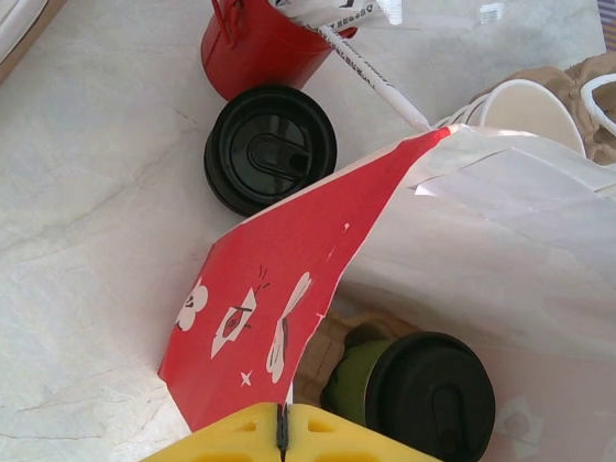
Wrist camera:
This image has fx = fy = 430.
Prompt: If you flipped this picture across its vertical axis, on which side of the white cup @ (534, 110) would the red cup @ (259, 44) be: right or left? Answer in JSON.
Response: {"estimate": "right"}

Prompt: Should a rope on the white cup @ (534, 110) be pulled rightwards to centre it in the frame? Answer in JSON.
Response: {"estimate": "no"}

